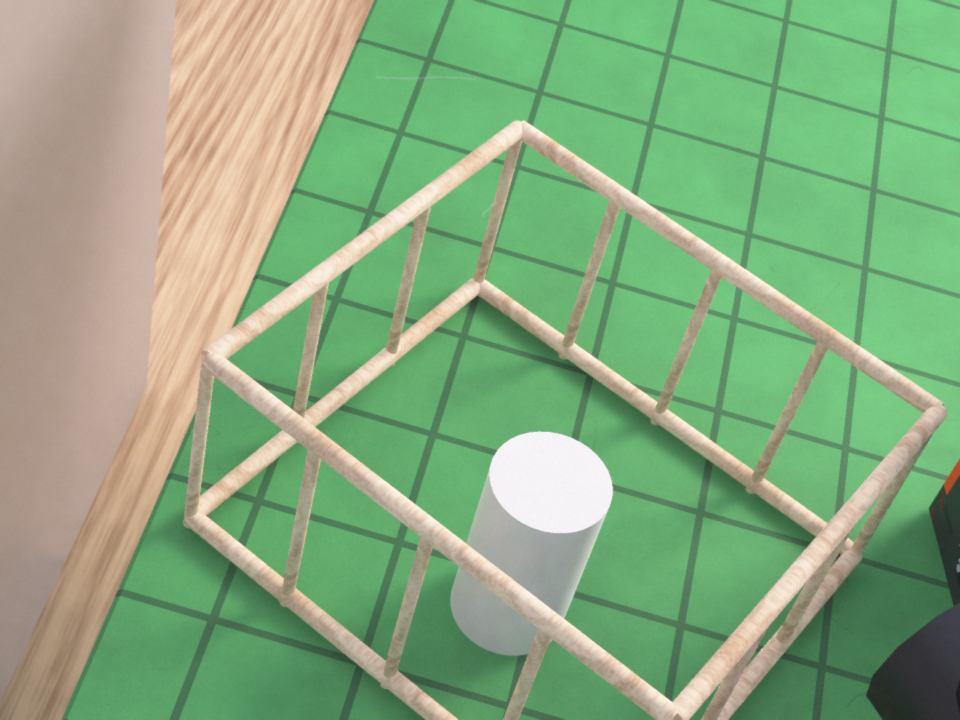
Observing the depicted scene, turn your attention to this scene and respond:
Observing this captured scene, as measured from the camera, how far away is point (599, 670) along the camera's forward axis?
54.4cm

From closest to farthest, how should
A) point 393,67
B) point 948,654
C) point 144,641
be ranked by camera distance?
1. point 948,654
2. point 144,641
3. point 393,67

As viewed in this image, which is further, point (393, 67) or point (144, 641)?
point (393, 67)

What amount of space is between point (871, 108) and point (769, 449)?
0.853ft

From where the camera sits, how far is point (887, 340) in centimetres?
79.0

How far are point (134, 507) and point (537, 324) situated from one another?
3.078 ft

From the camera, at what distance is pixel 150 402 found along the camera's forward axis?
5.557 ft

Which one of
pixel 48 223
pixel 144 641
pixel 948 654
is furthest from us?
pixel 48 223

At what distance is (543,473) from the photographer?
0.611 m

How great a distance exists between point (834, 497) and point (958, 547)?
52mm

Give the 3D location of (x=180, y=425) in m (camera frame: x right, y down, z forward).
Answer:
(-0.273, 0.060, 1.683)

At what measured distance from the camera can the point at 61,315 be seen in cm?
130.0

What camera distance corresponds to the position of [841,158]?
0.863 m

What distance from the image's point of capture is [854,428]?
0.753m

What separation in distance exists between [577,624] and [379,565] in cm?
7.5

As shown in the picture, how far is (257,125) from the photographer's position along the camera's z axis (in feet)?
6.431

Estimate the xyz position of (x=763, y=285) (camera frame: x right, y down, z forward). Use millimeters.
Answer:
(101, -27, 660)

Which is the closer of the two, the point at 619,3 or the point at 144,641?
the point at 144,641

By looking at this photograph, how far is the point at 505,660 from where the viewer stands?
25.59 inches

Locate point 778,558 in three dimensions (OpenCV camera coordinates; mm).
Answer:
(114, 76, 702)

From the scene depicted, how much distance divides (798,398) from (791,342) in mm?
106

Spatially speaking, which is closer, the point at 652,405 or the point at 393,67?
the point at 652,405

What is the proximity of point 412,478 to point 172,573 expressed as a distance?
3.93 inches
